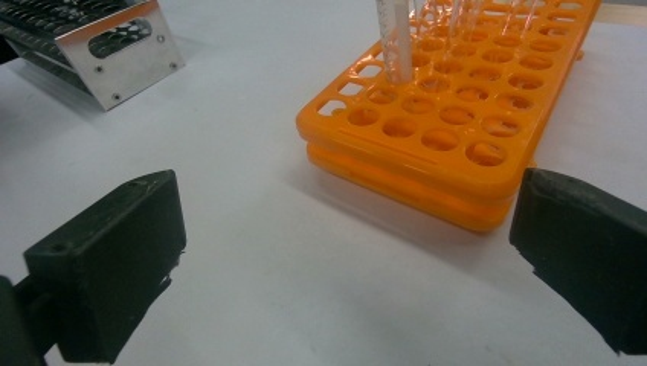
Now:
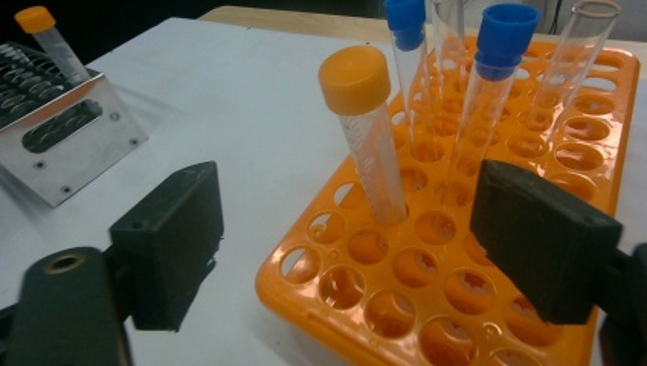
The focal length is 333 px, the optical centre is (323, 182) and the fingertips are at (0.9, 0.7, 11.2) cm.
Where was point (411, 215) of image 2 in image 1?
[415, 79]
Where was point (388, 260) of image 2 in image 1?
[399, 100]
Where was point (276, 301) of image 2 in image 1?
[314, 125]
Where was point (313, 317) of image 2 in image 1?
[342, 132]
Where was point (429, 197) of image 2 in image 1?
[430, 69]
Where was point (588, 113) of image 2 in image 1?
[552, 24]
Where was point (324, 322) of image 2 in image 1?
[350, 133]
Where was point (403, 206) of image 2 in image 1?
[410, 74]
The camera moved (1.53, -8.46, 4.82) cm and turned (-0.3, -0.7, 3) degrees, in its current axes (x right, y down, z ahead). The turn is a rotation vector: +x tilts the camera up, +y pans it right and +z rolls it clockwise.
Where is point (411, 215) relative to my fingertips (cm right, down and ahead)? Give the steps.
In image 1: (415, 79)
Lens distortion: small
Without the rotation = (415, 79) rotated by (0.3, 0.7, -3) degrees = (414, 72)
Disparity in y = 72 - 215 = -143 px
Pixels from centre = 72 - 182 = -110 px
Depth = (focal length × move down - pixels from centre × move ahead) / disparity = (333 × (-8.46) - (-110) × 4.82) / (-143) = (-2817.18 - (-530.2)) / (-143) = -2286.98 / (-143) = 16.0 cm
Right of the camera = (x - centre x) × depth / focal length = (411 - 323) × 16.0 / 333 = 4.2 cm
Down from the camera = (y - centre y) × depth / focal length = (215 - 182) × 16.0 / 333 = 1.6 cm
Offset = (right, down, depth) - fingertips = (4.2, 1.6, 16.0) - (0.9, 0.7, 11.2) = (3.3, 0.9, 4.8) cm
Would closing now pinch that exact spot? no
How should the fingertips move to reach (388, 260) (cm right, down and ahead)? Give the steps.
In image 1: (399, 100)
Lens distortion: small
Without the rotation = (399, 100) rotated by (0.3, 0.7, -3) degrees = (399, 94)
Disparity in y = 94 - 260 = -166 px
Pixels from centre = 94 - 182 = -88 px
Depth = (focal length × move down - pixels from centre × move ahead) / disparity = (333 × (-8.46) - (-88) × 4.82) / (-166) = (-2817.18 - (-424.16)) / (-166) = -2393.02 / (-166) = 14.4 cm
Right of the camera = (x - centre x) × depth / focal length = (388 - 323) × 14.4 / 333 = 2.8 cm
Down from the camera = (y - centre y) × depth / focal length = (260 - 182) × 14.4 / 333 = 3.4 cm
Offset = (right, down, depth) - fingertips = (2.8, 3.4, 14.4) - (0.9, 0.7, 11.2) = (1.9, 2.7, 3.2) cm
Would closing now pinch that exact spot? no
